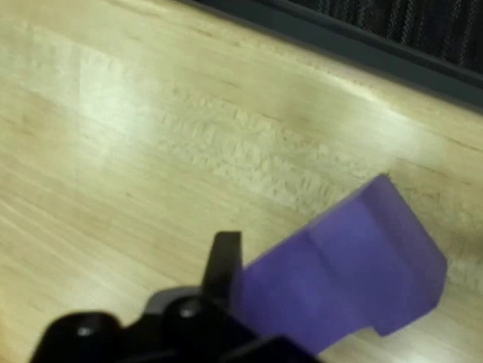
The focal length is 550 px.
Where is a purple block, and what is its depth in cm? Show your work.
Position in the image: (351, 277)
Edge pixels: (301, 229), (367, 326)
Apparent span = sqrt((367 - 301)**2 + (326 - 229)**2) = 117 px
Real span ~ 3.4 cm
Depth = focal length * real span / apparent span = 550 * 3.4 / 117 = 16.0 cm
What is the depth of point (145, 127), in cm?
21.4
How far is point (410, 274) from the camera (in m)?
0.155
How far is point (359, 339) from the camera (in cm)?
20.0
